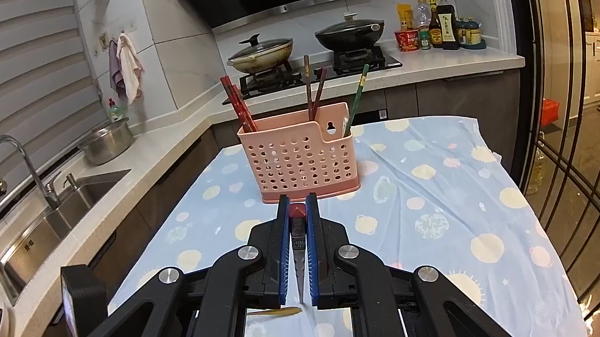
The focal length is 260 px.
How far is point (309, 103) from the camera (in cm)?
43.5
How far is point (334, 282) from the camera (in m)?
0.07
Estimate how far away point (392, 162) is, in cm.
48.5
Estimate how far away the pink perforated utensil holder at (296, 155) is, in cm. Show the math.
Physical size ≈ 17.9 cm
Edges: (251, 166), (353, 145)
Size in pixels = √((353 - 251)² + (166 - 145)²) = 104 px
Distance from the camera = focal length × physical size / size in pixels = 260 × 17.9 / 104 = 44.8 cm
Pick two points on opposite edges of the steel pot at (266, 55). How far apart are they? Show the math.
Physical size ≈ 23.8 cm
Edges: (237, 51), (288, 58)
Size in pixels = √((288 - 237)² + (58 - 51)²) = 51 px
